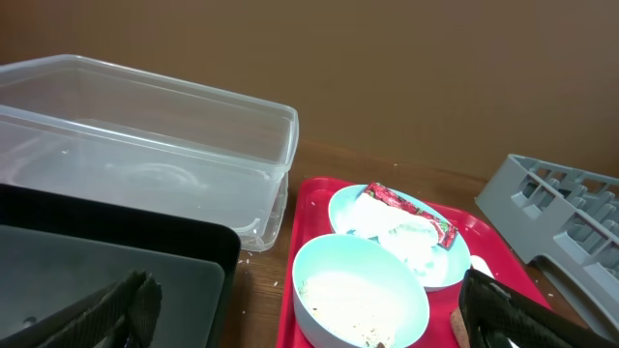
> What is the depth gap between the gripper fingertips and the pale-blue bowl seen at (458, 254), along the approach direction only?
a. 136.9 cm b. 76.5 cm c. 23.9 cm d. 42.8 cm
c. 23.9 cm
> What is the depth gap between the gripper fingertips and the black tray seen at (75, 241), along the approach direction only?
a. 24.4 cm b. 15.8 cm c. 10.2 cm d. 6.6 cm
b. 15.8 cm
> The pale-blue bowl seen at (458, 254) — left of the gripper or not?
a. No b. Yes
a. No
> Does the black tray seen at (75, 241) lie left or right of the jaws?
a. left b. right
a. left
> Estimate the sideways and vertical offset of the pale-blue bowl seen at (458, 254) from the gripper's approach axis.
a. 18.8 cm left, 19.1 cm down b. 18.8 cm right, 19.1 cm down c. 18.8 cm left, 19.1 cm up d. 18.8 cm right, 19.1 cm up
b. 18.8 cm right, 19.1 cm down
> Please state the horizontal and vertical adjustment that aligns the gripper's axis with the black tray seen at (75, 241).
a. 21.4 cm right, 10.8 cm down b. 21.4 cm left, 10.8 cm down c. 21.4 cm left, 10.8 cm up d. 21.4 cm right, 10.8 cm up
b. 21.4 cm left, 10.8 cm down
